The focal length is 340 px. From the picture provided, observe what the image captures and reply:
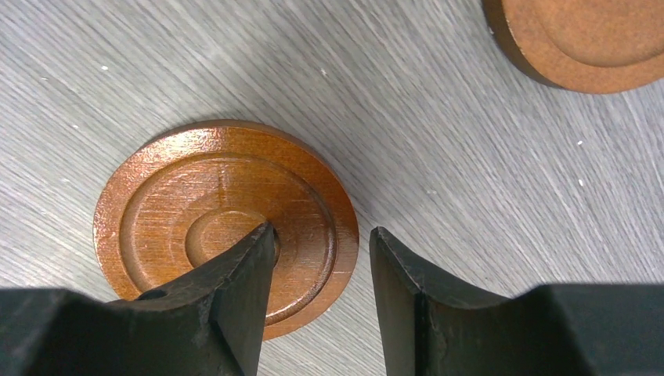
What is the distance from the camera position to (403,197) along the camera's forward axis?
0.510ft

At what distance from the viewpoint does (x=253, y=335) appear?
109mm

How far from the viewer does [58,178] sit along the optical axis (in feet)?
0.437

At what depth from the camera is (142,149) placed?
126 millimetres

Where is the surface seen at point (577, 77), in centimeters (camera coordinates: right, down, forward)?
(9.5, -4.3, 12.7)

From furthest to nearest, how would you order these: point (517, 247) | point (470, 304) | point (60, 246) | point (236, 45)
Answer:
point (517, 247)
point (60, 246)
point (236, 45)
point (470, 304)

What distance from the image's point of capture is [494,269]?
0.182 meters

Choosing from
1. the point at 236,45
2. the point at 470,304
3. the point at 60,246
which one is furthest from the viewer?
the point at 60,246

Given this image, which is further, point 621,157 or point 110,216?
point 621,157

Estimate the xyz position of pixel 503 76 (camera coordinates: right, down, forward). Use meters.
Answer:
(0.071, -0.047, 0.137)

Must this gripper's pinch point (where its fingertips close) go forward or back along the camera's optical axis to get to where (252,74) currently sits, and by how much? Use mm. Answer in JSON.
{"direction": "back", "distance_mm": 24}

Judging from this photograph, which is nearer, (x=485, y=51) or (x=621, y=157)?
(x=485, y=51)

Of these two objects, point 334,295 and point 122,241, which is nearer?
point 122,241

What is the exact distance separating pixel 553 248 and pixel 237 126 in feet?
0.568

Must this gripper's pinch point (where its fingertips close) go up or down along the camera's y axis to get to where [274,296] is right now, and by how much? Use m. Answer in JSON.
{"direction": "down", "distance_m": 0.030}

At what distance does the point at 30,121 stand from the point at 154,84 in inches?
1.89

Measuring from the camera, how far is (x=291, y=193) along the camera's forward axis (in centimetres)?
13.7

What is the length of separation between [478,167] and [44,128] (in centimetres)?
17.7

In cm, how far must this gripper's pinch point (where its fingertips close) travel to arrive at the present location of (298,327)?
5.2

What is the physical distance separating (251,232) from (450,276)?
77 millimetres

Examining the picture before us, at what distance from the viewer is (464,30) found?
0.420 feet

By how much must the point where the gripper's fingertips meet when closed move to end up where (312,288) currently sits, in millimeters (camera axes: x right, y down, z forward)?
(-4, 27, 8)

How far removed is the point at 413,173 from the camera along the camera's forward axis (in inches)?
5.95

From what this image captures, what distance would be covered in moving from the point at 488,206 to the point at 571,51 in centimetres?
7.2

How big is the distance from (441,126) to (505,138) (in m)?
0.032

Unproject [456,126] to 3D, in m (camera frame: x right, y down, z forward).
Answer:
(0.055, -0.028, 0.144)

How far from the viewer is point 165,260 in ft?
0.477
